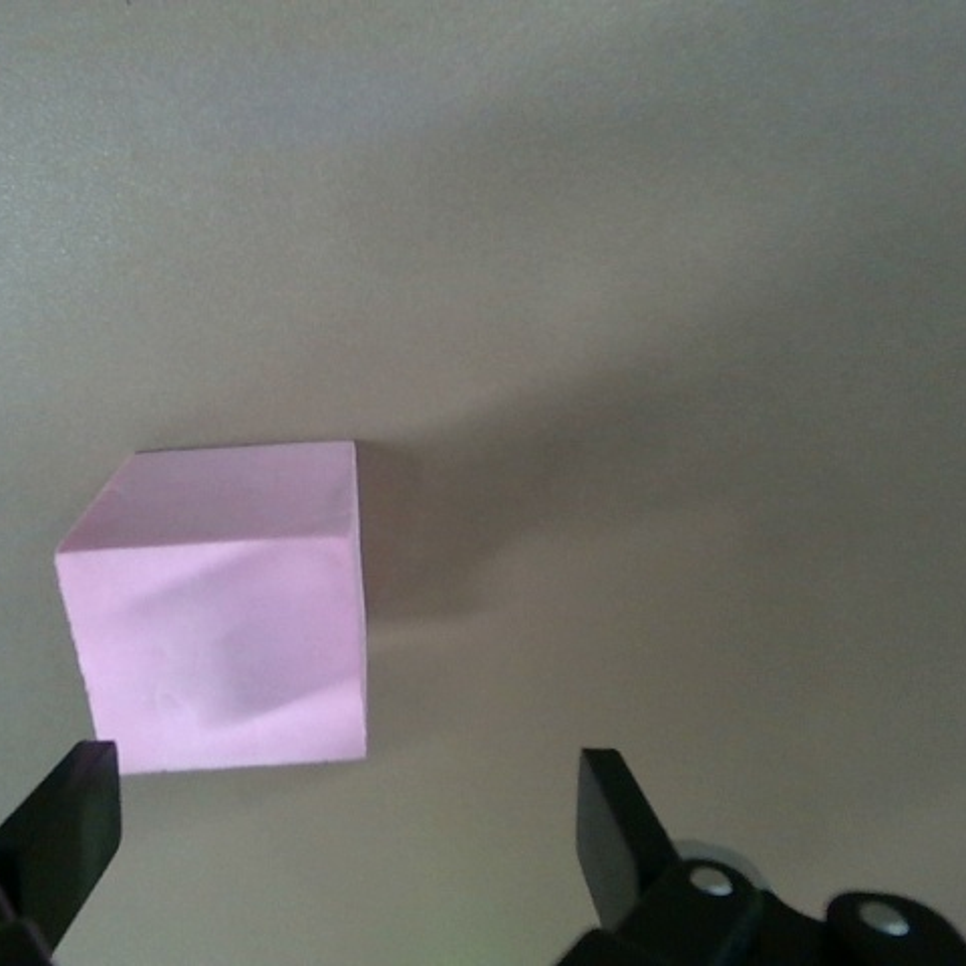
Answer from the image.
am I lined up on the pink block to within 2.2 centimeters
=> No.
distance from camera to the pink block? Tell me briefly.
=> From where the picture was taken, the pink block is about 16.3 centimeters away.
